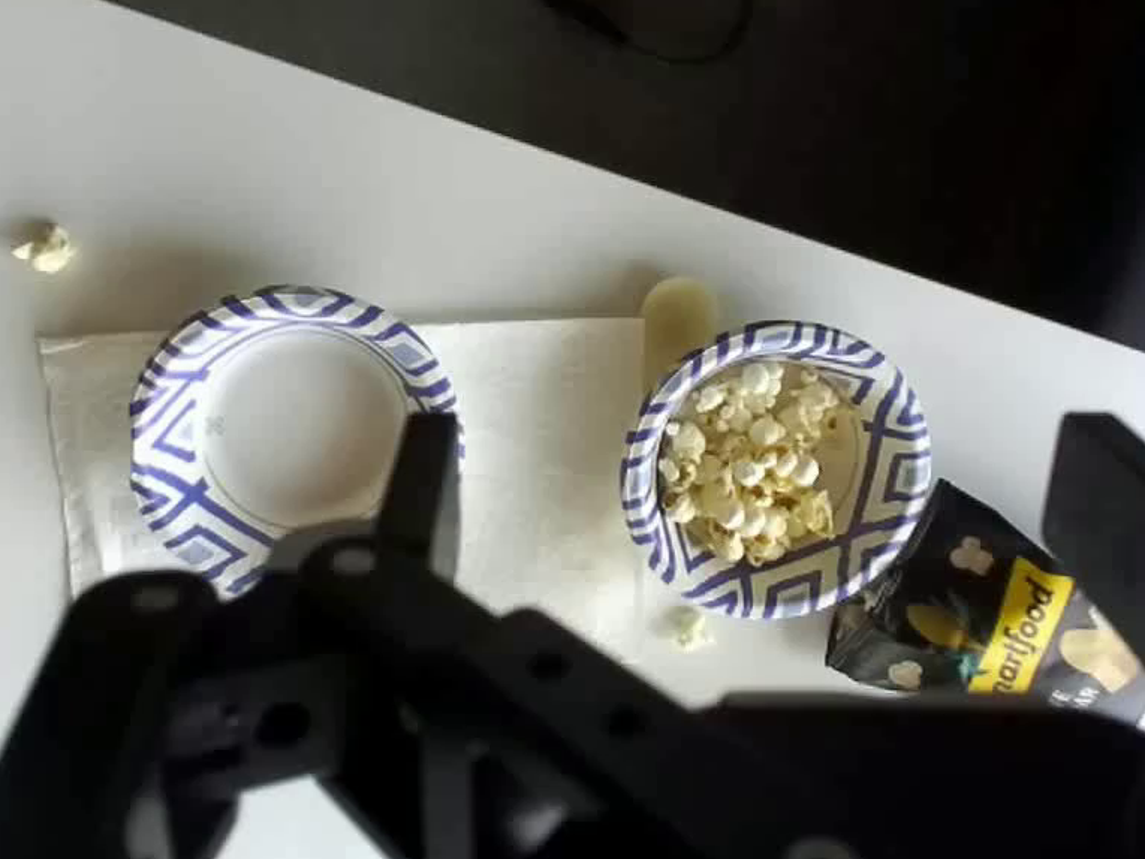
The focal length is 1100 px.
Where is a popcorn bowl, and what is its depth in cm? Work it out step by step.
Position in the image: (879, 478)
Opposite edges: (638, 550), (913, 391)
Apparent span = √((913 − 638)² + (550 − 391)²) = 318 px
Actual span ≈ 15.0 cm
Distance = focal length × actual span ÷ apparent span = 1100 × 15.0 ÷ 318 = 51.9 cm
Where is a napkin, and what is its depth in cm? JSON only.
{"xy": [547, 377], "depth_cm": 52.9}
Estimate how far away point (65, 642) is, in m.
0.10
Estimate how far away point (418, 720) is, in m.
0.10
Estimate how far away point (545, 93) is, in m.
1.28
